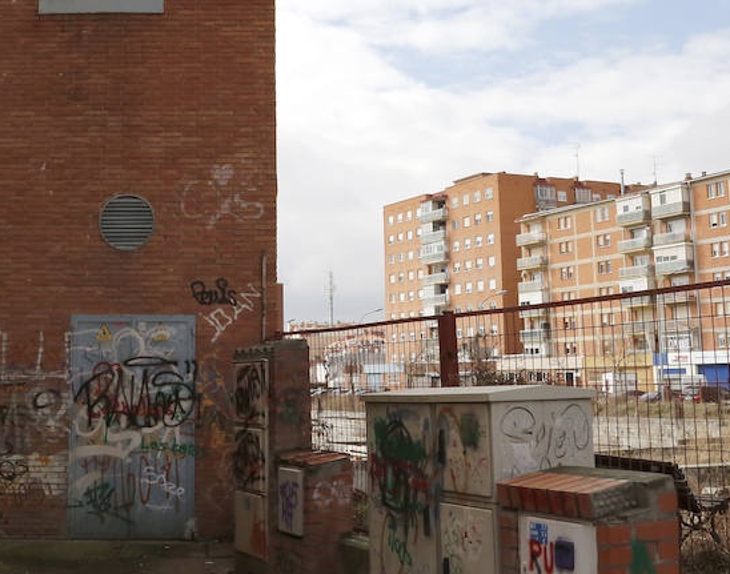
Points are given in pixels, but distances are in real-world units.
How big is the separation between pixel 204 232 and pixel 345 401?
3231 mm

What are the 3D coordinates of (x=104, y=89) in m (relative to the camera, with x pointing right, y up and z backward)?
(-2.94, 2.23, -10.70)

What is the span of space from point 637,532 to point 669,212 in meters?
74.7

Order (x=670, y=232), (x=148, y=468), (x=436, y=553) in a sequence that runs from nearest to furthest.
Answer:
1. (x=436, y=553)
2. (x=148, y=468)
3. (x=670, y=232)

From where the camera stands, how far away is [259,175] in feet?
34.8

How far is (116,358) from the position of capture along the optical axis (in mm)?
10476

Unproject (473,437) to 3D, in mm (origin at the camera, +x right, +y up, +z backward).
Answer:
(604, -833, -5292)

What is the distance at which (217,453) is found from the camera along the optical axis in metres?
10.4

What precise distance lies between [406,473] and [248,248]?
16.9 ft

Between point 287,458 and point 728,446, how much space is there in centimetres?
414

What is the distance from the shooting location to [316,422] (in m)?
8.86

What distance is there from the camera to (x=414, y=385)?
7434mm

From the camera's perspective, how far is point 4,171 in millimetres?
10631

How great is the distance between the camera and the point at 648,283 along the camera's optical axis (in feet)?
255

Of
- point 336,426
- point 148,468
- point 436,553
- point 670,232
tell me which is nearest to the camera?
point 436,553

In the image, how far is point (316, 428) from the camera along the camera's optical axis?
349 inches

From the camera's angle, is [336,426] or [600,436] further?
[336,426]

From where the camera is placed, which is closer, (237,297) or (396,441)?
(396,441)

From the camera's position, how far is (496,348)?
7.07m

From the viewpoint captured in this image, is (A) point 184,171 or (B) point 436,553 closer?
(B) point 436,553

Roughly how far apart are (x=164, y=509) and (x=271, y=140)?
416cm

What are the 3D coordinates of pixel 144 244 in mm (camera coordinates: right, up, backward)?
(-2431, 475, -10547)

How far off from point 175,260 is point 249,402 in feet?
7.20
